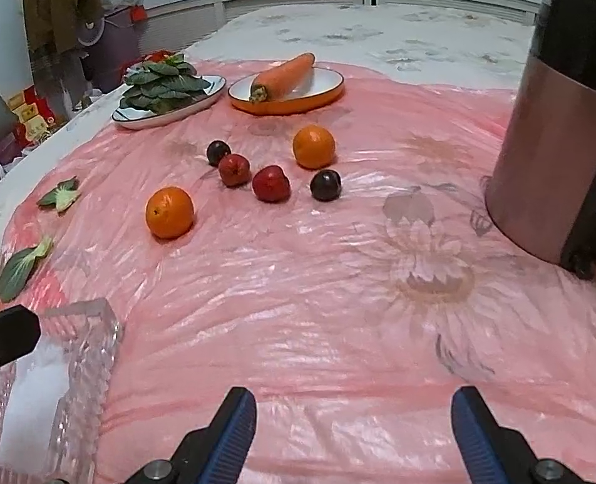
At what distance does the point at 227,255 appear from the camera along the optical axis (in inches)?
11.47

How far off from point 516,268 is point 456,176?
0.131 meters

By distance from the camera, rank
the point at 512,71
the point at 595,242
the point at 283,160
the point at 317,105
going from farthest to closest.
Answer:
the point at 512,71
the point at 317,105
the point at 283,160
the point at 595,242

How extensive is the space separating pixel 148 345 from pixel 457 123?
0.412 metres

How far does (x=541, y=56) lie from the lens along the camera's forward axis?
0.728ft

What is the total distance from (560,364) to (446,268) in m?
0.106

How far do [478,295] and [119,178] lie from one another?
1.244ft

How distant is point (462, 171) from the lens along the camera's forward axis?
365 millimetres

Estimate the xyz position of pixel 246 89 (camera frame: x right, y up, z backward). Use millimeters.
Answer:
(-82, 232, -552)

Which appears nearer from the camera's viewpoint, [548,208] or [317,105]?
[548,208]

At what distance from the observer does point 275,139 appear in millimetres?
433

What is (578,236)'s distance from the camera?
0.251m

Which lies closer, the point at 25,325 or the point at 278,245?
the point at 25,325

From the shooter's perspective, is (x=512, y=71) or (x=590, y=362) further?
(x=512, y=71)

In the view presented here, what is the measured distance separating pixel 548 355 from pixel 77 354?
1.058ft

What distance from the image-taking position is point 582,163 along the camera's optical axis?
222mm

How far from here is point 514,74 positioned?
0.620m

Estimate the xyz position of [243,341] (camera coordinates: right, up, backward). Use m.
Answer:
(-0.034, -0.059, -0.226)

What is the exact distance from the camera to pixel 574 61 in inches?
7.58

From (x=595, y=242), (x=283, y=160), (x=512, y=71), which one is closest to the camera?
(x=595, y=242)

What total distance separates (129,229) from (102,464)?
0.217m

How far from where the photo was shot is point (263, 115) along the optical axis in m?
0.505

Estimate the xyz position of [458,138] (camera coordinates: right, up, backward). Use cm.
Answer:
(18.0, 12.5, -40.8)
